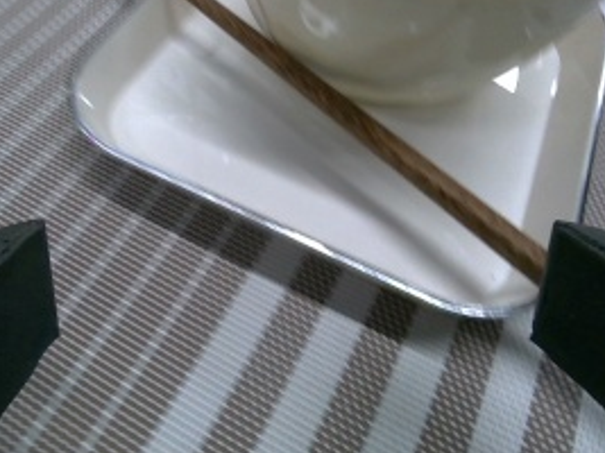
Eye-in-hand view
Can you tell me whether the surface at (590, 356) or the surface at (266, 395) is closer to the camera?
the surface at (590, 356)
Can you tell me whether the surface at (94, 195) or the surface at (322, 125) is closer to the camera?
the surface at (94, 195)
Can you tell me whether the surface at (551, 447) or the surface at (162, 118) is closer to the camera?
the surface at (551, 447)
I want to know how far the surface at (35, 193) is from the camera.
~140mm
